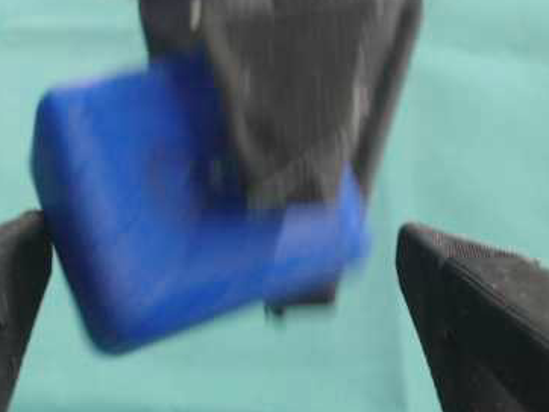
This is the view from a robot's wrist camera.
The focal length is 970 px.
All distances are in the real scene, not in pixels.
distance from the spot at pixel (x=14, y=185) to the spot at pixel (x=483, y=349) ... 41.3 cm
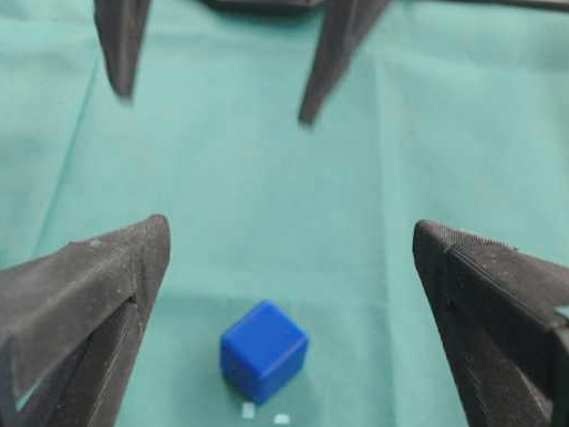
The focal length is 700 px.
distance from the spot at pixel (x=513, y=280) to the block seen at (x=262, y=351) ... 28.8 cm
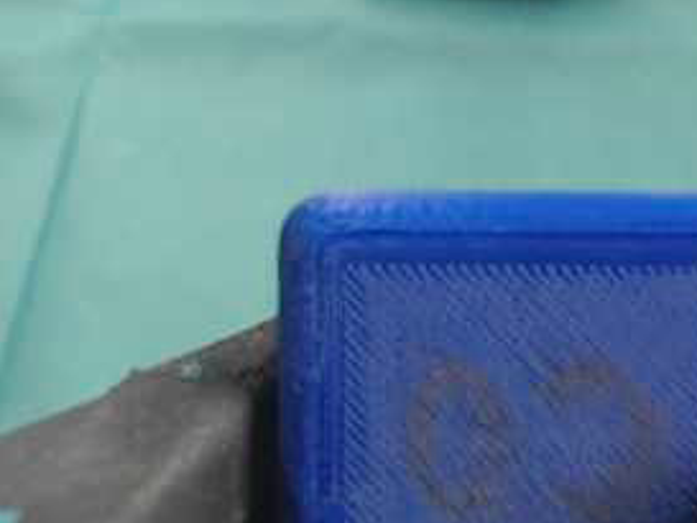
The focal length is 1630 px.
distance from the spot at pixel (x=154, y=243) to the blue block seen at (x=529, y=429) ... 40.4 cm
